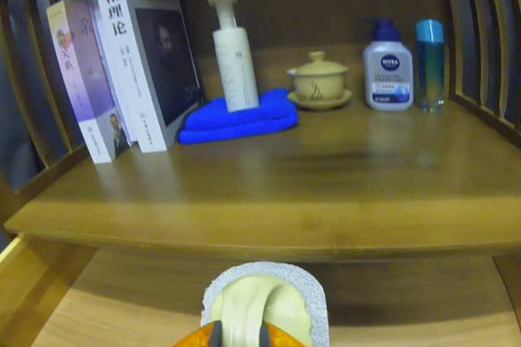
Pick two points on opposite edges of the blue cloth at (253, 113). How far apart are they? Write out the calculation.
Actual size ≈ 12.7 cm
Opposite edges: (184, 125), (295, 107)
Size in the image = √((295 - 184)² + (125 - 107)²) = 112 px
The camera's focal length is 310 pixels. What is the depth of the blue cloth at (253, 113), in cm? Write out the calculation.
Distance = focal length × actual size / size in the image = 310 × 12.7 / 112 = 35.2 cm
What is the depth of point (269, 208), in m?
0.215
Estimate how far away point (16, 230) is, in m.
0.250
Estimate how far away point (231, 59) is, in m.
0.336
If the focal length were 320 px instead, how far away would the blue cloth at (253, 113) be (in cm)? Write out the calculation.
Distance = focal length × actual size / size in the image = 320 × 12.7 / 112 = 36.3 cm
